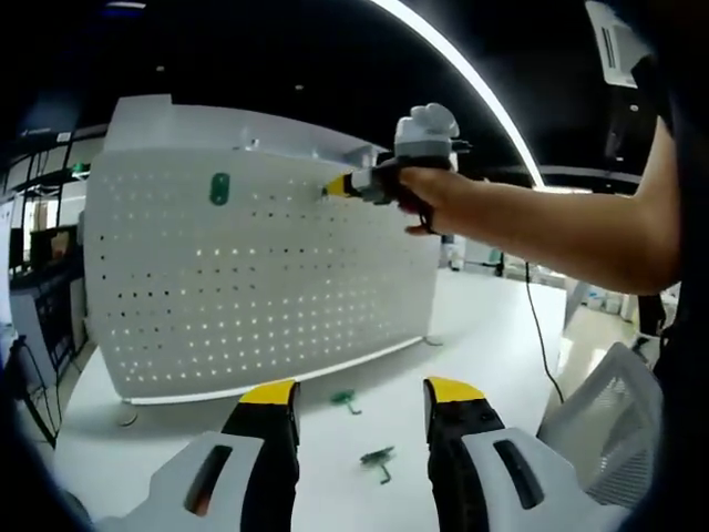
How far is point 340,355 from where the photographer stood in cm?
43.5

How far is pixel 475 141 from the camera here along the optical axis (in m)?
3.236

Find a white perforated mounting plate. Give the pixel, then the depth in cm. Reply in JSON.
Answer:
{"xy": [265, 276], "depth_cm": 32.4}

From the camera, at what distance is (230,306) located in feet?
0.976

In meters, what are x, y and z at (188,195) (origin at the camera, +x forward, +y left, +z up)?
(0.236, 0.219, 0.098)

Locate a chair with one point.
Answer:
[615, 387]

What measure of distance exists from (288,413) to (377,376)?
377 millimetres

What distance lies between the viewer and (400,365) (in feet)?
1.510

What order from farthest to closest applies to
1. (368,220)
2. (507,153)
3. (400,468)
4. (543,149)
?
(507,153), (543,149), (368,220), (400,468)

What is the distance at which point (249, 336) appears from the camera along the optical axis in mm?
320

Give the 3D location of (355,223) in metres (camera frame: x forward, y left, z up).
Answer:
(0.406, 0.006, 0.083)

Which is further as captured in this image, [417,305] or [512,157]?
[512,157]

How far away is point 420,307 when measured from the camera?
1.858ft

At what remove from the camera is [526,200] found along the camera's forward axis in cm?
17.7

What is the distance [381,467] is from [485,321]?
664mm

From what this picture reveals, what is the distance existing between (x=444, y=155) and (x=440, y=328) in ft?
1.820

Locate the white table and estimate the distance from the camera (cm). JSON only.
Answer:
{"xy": [489, 333], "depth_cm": 62.3}

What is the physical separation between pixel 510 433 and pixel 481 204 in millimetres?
201

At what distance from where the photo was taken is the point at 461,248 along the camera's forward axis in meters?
4.292

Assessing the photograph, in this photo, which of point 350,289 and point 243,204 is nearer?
point 243,204
